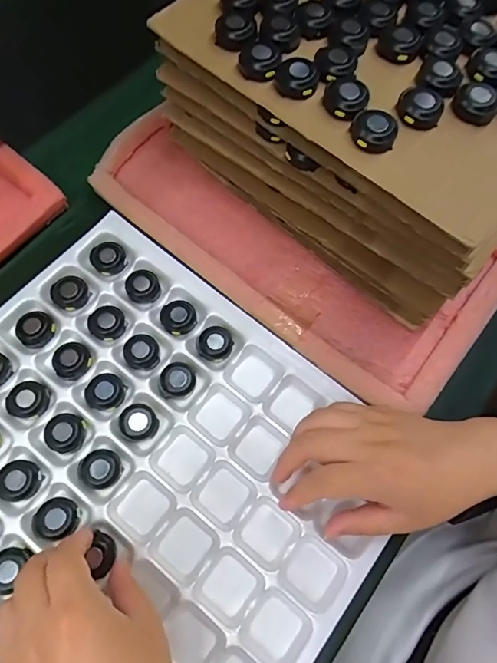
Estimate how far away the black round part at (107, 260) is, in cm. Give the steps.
Edges: (89, 258), (125, 258)
Actual size ~ 3.3 cm
Apparent size = 125 - 89 = 36 px
Focal length ~ 440 px
Depth = focal length * actual size / apparent size = 440 * 3.3 / 36 = 40.3 cm
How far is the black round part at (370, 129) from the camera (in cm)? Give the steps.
Edges: (349, 130), (398, 130)
Actual size ~ 3.3 cm
Apparent size = 398 - 349 = 49 px
Depth = focal length * actual size / apparent size = 440 * 3.3 / 49 = 29.6 cm
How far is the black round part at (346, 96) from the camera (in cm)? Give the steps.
Edges: (322, 99), (369, 99)
Actual size ~ 3.3 cm
Apparent size = 369 - 322 = 47 px
Depth = focal length * actual size / apparent size = 440 * 3.3 / 47 = 30.9 cm
